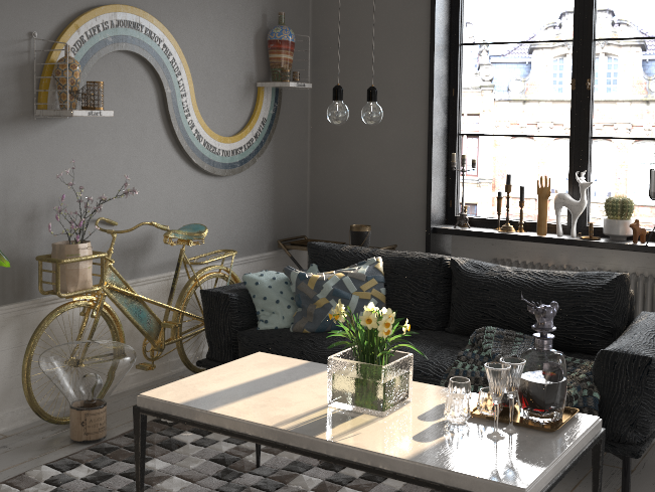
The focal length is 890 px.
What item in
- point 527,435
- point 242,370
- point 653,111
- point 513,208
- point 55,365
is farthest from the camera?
point 513,208

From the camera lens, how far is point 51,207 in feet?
14.4

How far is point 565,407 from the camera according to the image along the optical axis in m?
3.07

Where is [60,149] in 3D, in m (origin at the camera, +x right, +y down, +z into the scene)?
(-1.32, -0.48, 4.39)

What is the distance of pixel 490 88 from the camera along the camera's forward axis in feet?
124

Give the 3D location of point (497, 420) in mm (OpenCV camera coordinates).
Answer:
(528, 538, 2813)

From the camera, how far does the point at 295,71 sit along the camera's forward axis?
5591 millimetres

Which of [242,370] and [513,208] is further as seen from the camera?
[513,208]

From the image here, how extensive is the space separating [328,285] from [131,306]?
1.03 meters

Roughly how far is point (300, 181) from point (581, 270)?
1.97 metres

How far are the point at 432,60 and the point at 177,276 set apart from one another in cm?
212

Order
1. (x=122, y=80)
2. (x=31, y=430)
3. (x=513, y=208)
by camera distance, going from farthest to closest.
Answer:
1. (x=513, y=208)
2. (x=122, y=80)
3. (x=31, y=430)

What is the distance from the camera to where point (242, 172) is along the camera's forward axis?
222 inches

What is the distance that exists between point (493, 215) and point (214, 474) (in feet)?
117

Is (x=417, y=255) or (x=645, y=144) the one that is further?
(x=645, y=144)

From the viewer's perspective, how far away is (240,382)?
335 cm

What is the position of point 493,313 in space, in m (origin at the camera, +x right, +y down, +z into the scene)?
(0.81, 0.32, 4.35)

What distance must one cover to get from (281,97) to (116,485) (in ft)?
9.76

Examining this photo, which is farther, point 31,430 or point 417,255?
point 417,255

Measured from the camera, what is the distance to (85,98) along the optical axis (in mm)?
4157

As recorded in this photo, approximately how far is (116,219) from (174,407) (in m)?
1.89

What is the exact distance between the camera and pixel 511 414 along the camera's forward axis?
9.43 feet

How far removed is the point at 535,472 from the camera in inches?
100
